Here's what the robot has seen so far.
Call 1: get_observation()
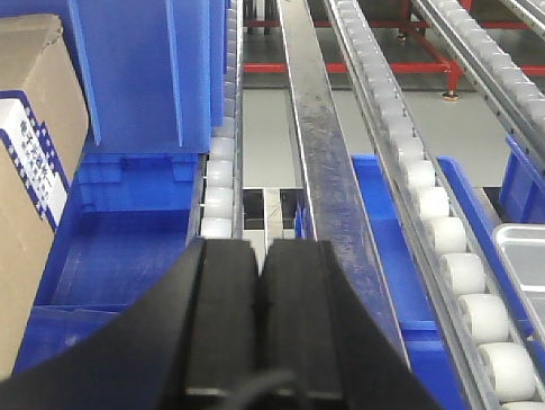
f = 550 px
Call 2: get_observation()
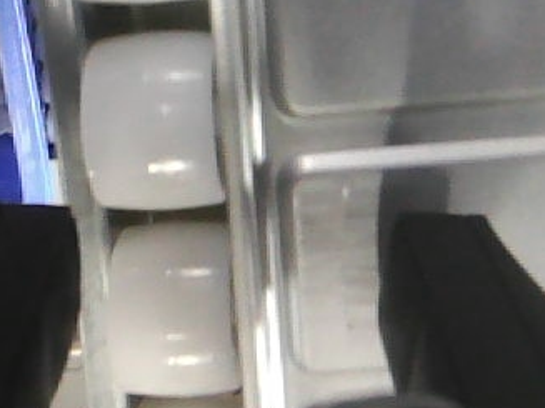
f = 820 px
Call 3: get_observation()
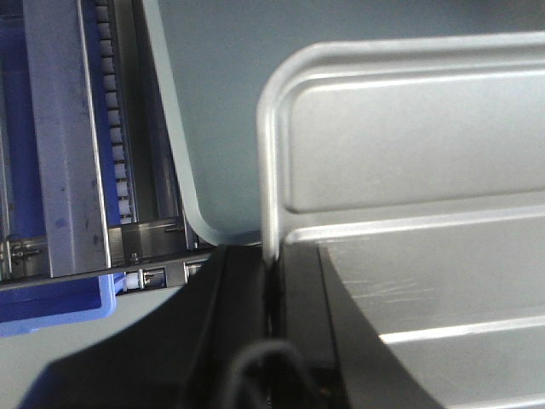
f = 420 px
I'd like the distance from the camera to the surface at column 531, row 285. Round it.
15 cm
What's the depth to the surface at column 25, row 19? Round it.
30 cm
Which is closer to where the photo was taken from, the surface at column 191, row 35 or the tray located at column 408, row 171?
The tray located at column 408, row 171
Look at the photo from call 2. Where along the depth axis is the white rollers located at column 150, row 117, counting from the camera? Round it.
12 cm
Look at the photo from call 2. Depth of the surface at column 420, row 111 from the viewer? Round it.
12 cm
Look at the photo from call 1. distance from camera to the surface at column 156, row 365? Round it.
7 cm
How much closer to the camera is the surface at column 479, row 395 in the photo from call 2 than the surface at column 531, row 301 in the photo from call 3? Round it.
7 cm
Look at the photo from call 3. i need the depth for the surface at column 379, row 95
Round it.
12 cm
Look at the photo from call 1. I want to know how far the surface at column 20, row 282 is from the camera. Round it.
29 cm
